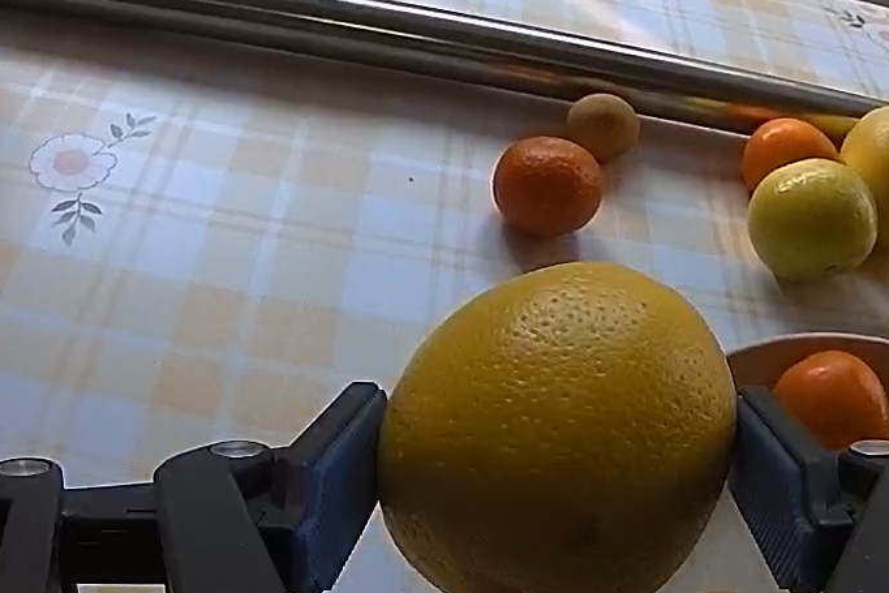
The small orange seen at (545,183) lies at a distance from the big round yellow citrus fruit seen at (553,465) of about 8 inches.
